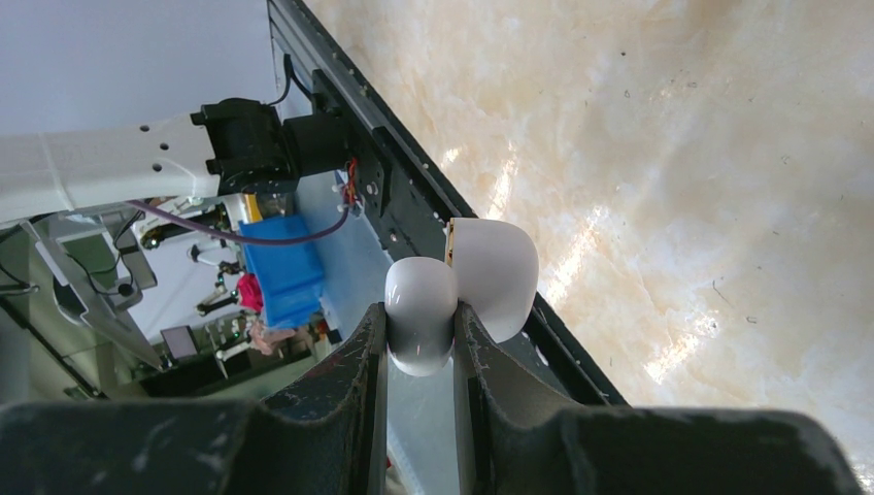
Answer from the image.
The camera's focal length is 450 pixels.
Q: What's the minimum gripper opening that fits around the tiny white earbud near (419,278)? Give it in centimetres. Leave out the unit.
A: 1.9
Q: Report the longest visible dimension of the tiny white earbud near (419,278). Give it in centimetres. Leave out the unit.
A: 3.6
Q: What's the depth to the tiny white earbud near (419,278)? Give it in centimetres. Leave out the unit.
A: 12.6
